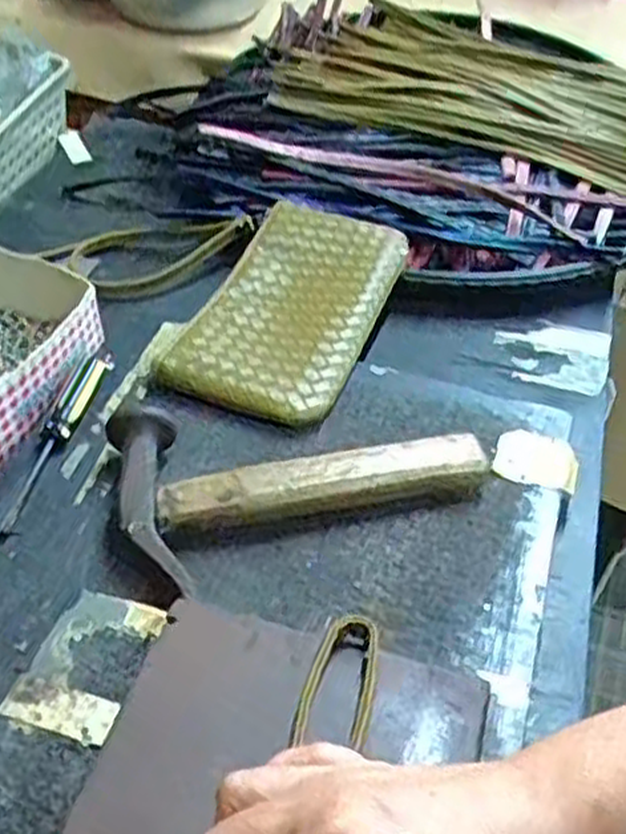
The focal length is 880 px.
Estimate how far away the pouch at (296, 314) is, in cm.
59.0
